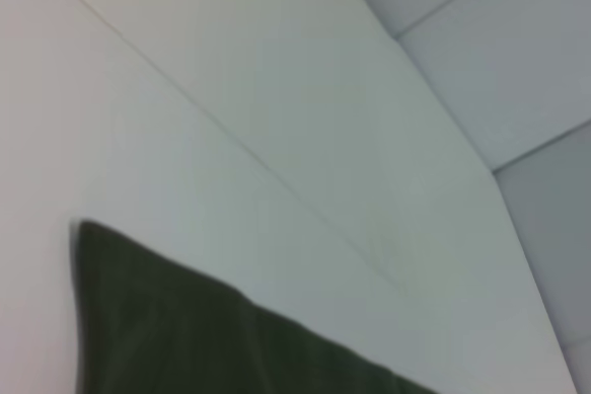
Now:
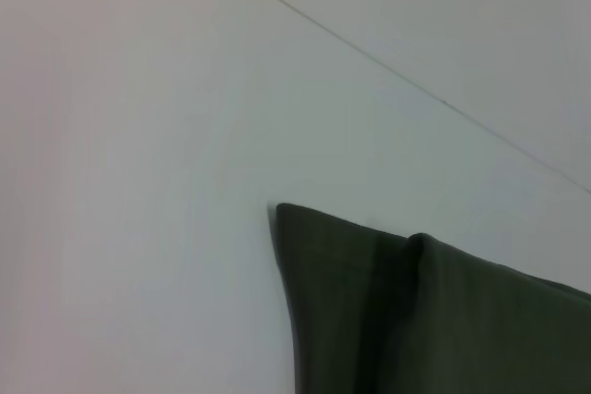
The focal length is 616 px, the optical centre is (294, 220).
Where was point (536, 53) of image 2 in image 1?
[341, 134]
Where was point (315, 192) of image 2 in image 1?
[110, 202]
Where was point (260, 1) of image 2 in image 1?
[81, 11]
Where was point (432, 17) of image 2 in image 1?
[252, 78]
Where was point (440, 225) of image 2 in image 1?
[234, 260]
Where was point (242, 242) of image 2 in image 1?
[16, 234]
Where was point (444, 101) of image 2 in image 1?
[254, 152]
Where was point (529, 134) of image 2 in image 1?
[327, 199]
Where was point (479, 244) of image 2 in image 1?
[270, 285]
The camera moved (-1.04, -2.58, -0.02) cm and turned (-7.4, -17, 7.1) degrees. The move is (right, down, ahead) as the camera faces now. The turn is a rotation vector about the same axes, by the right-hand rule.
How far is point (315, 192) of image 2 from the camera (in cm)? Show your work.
In image 1: (110, 202)
Lens distortion: small
Without the rotation = (110, 202) rotated by (7.4, 17, -7.1) degrees = (291, 135)
Parallax in y = 135 - 192 = -57 px
Pixels from centre = 135 - 220 = -85 px
Depth = (focal length · move down - pixels from centre · move ahead) / parallax = (616 · (-2.58) - (-85) · (-0.02)) / (-57) = (-1589.28 - 1.7) / (-57) = -1590.98 / (-57) = 27.9 cm
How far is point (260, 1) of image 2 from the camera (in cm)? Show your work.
In image 1: (81, 11)
Lens distortion: small
Without the rotation = (81, 11) rotated by (7.4, 17, -7.1) degrees = (238, -49)
Parallax in y = -49 - 1 = -50 px
Pixels from centre = -49 - 220 = -269 px
Depth = (focal length · move down - pixels from centre · move ahead) / parallax = (616 · (-2.58) - (-269) · (-0.02)) / (-50) = (-1589.28 - 5.38) / (-50) = -1594.66 / (-50) = 31.9 cm
